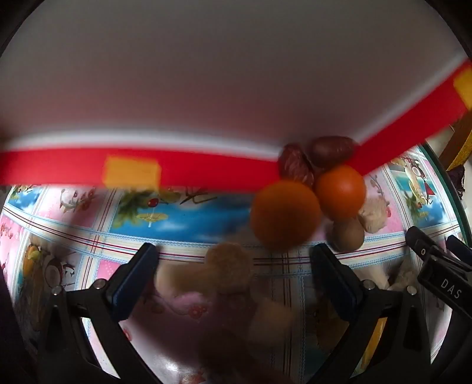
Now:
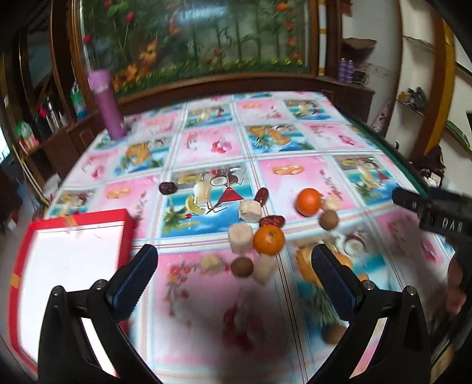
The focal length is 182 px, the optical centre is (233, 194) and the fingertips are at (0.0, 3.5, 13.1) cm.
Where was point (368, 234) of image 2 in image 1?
[412, 273]
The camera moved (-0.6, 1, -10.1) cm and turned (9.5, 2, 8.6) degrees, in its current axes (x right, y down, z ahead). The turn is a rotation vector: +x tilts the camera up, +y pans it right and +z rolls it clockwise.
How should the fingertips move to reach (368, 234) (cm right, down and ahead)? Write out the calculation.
In image 1: (412, 273)
Lens distortion: too large to triangulate
Depth ≈ 18.4 cm
Right of the camera ≈ 17.6 cm
Down from the camera ≈ 5.1 cm
Offset = (right, down, depth) − fingertips = (17.6, 5.1, 18.4) − (0.0, 3.5, 13.1) = (17.6, 1.6, 5.3) cm
Between the fingers? no
